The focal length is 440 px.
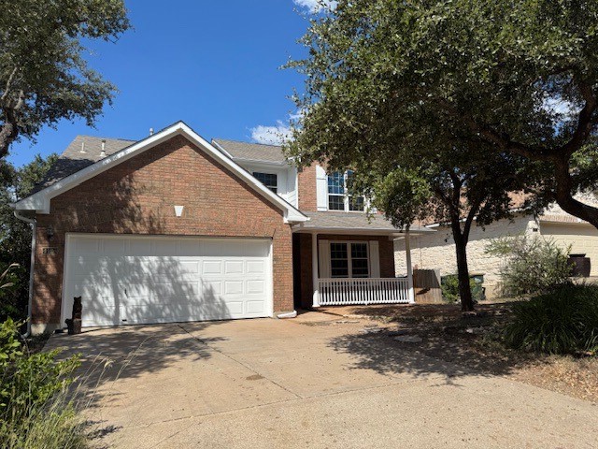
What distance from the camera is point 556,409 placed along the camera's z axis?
5.23 metres

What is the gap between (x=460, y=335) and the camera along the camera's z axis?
978 centimetres

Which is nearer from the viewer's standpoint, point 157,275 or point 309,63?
point 309,63

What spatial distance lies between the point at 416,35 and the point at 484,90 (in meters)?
1.48

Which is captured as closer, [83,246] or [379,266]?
[83,246]

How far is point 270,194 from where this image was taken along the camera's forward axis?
1414 centimetres

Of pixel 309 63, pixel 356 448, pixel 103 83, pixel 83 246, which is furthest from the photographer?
pixel 103 83

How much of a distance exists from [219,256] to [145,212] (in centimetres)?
257

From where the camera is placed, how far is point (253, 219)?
14.0m

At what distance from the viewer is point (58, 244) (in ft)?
37.9

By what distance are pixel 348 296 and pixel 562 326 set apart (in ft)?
36.0

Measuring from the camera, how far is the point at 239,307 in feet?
45.2

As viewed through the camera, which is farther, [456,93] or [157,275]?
[157,275]

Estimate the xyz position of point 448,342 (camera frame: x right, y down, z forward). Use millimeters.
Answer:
(3102, 2460, 9195)

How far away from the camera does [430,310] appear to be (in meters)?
15.8

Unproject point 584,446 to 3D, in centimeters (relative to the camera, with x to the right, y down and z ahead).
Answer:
(271, 210, 419)

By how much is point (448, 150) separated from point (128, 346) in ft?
26.1

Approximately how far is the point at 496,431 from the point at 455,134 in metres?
5.90

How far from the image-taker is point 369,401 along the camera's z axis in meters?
5.50

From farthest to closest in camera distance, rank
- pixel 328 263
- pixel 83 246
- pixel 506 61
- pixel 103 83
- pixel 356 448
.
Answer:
pixel 328 263 > pixel 103 83 > pixel 83 246 > pixel 506 61 > pixel 356 448

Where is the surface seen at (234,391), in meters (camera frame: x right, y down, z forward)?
(-0.88, 2.27, 6.00)

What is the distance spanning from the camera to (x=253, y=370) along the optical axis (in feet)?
23.6

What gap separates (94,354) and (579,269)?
2288cm
